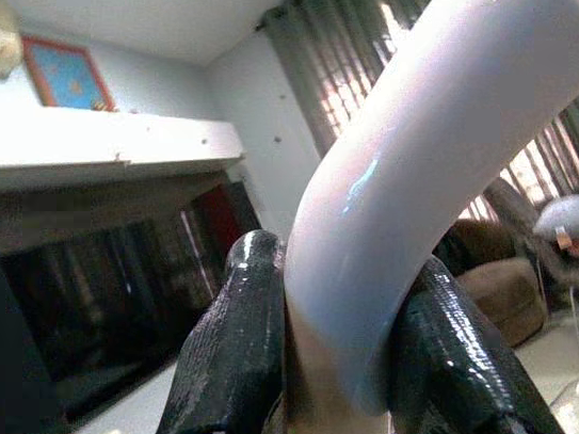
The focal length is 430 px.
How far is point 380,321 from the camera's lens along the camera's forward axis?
2.62 inches

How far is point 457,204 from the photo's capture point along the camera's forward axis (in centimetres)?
6.4

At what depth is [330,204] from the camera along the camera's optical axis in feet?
0.221

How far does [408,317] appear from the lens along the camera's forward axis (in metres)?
0.065

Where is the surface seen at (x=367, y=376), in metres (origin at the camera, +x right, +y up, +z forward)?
(0.013, -0.026, 0.070)

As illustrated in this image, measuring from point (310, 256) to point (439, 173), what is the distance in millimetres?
23

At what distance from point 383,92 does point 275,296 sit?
0.119 ft

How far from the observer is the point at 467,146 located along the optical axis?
0.062 metres

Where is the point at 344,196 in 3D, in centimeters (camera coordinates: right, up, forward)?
(0.8, 0.3, 6.6)

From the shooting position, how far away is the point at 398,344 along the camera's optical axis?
0.067 m

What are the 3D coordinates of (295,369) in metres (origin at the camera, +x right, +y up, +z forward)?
(0.001, -0.025, 0.071)

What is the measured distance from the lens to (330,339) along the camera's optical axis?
0.068 meters

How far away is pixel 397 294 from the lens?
0.216 ft

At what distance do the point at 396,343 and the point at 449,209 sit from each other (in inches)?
0.89

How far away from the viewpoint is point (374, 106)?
67 millimetres
